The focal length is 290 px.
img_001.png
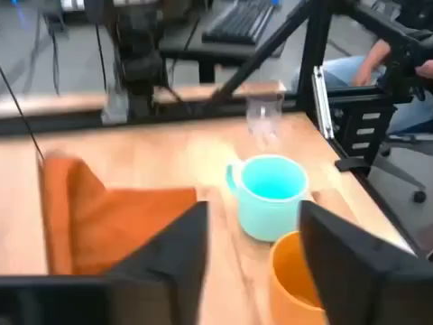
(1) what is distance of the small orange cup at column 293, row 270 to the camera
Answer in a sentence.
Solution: The small orange cup at column 293, row 270 has a depth from the camera of 29.3 centimetres.
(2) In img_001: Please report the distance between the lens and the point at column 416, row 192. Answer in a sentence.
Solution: The point at column 416, row 192 is at a depth of 148.1 centimetres.
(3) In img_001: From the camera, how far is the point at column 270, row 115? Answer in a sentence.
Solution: The point at column 270, row 115 sits 57.5 centimetres from the camera.
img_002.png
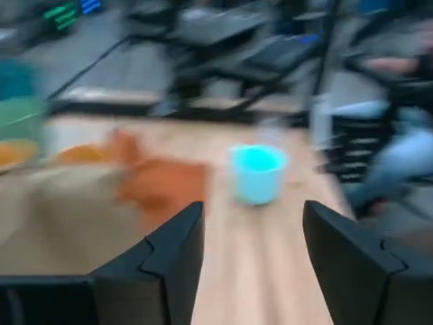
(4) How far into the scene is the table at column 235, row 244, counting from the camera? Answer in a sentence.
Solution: Along the camera's viewing axis, the table at column 235, row 244 is 48.8 centimetres out.
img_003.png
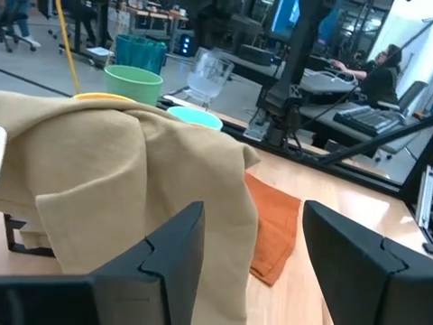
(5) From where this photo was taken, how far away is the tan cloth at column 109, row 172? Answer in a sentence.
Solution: The camera depth at the tan cloth at column 109, row 172 is 23.1 centimetres.
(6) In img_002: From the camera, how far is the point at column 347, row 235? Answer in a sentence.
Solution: Along the camera's viewing axis, the point at column 347, row 235 is 7.4 centimetres out.
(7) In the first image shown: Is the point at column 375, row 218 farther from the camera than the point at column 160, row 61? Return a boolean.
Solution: false
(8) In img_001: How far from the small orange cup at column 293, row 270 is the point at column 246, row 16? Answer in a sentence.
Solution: The direct distance between the point at column 246, row 16 and the small orange cup at column 293, row 270 works out to 86.1 centimetres.
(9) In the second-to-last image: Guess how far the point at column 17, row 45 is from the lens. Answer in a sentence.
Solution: The estimated depth of the point at column 17, row 45 from the camera is 323.9 centimetres.
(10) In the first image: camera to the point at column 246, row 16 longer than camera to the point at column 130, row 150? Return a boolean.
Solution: true
